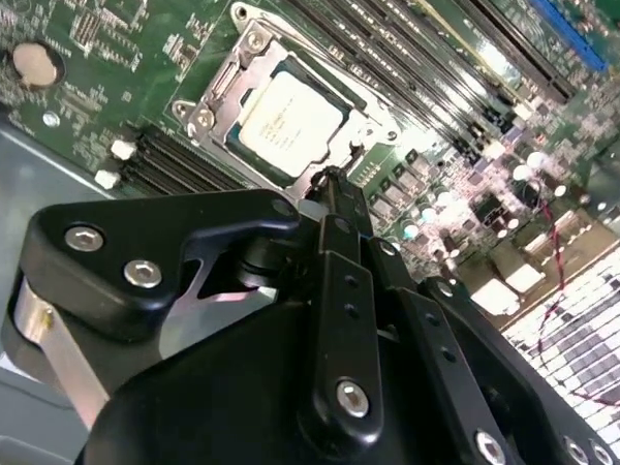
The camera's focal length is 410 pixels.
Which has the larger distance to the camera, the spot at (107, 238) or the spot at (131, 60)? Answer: The spot at (131, 60)
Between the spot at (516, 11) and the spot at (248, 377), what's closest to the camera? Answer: The spot at (248, 377)
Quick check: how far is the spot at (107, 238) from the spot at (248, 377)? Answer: 3.8 centimeters
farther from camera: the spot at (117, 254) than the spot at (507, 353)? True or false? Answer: False
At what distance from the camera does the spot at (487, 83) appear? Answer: 19.8 centimeters
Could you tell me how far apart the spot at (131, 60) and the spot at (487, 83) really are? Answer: 17.5 centimeters
